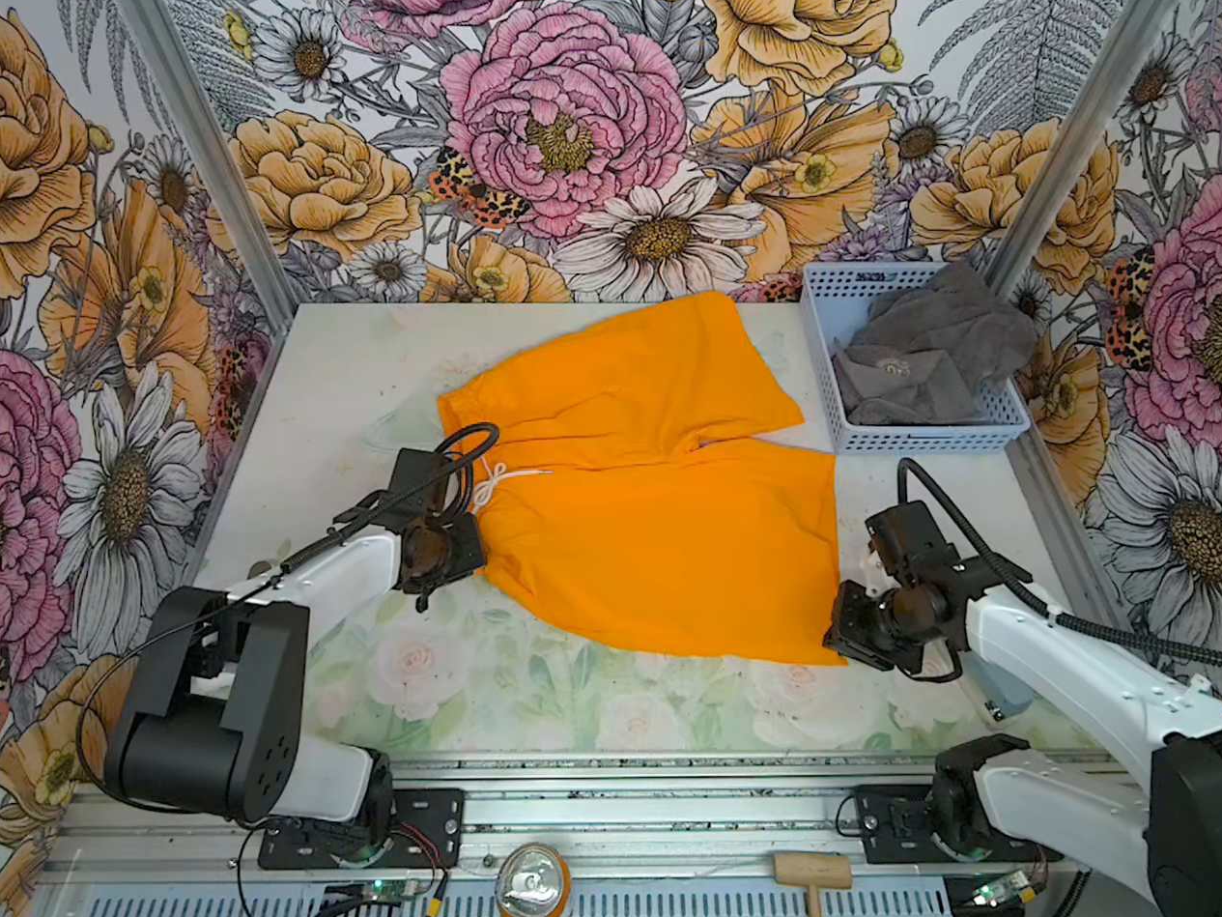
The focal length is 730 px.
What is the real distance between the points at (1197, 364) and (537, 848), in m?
0.88
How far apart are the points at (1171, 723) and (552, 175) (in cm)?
91.1
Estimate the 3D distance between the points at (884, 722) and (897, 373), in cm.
46.8
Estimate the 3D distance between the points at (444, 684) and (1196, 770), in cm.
69.5
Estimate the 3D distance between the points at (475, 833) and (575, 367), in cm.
62.2
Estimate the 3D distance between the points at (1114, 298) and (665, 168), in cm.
62.7
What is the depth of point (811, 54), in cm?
94.9
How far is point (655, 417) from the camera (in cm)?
107.6
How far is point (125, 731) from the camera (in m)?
0.44
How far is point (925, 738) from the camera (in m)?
0.81
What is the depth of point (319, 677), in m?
0.86
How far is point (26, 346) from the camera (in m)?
0.72
